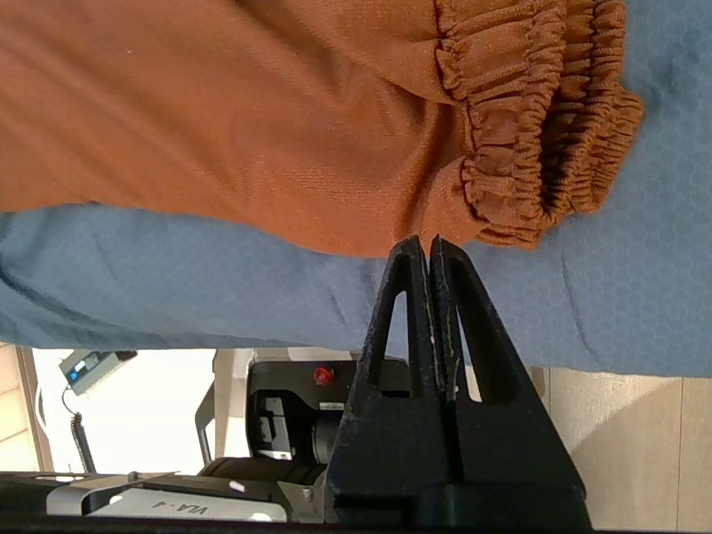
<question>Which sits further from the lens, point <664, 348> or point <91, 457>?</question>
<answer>point <91, 457></answer>
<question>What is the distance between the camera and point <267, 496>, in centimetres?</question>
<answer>45.0 cm</answer>
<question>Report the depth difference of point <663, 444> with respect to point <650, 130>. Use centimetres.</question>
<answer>56.5 cm</answer>
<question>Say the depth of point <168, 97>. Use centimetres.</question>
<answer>26.6 cm</answer>
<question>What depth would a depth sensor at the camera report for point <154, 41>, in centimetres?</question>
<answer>25.1 cm</answer>
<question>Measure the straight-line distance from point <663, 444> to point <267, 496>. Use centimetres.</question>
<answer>67.8 cm</answer>
